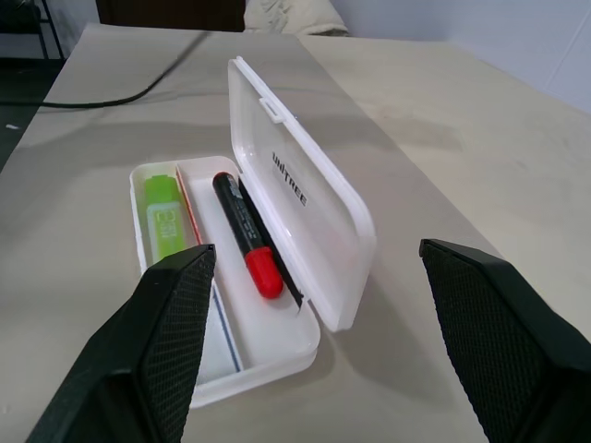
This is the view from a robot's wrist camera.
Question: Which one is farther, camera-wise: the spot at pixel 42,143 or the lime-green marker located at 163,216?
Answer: The spot at pixel 42,143.

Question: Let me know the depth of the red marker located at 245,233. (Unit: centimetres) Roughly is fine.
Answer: Roughly 25 cm.

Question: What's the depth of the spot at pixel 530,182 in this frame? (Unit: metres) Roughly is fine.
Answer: Roughly 0.39 m.

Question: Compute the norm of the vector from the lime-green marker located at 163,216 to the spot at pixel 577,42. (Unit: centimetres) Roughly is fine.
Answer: Roughly 68 cm.

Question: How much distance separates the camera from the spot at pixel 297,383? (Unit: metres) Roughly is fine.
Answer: Roughly 0.20 m.

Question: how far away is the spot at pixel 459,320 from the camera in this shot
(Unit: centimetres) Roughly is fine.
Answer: Roughly 8 cm.

